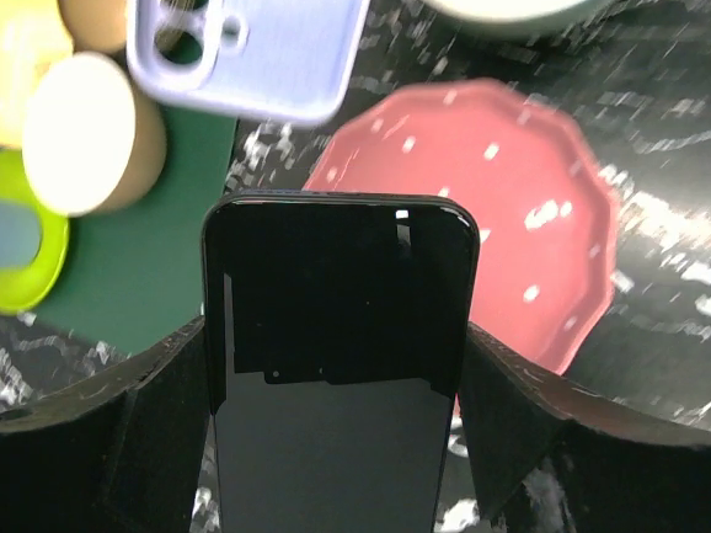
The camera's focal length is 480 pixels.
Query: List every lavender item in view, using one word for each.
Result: Case
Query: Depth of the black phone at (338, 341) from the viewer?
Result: roughly 12.8 centimetres
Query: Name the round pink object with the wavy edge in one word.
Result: Plate
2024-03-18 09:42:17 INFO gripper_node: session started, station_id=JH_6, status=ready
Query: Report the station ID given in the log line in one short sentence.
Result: The station ID is JH_6.
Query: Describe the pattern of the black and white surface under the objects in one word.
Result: Marbled
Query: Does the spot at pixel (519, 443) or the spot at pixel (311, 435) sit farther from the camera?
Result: the spot at pixel (311, 435)
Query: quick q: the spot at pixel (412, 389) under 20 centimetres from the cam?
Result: yes
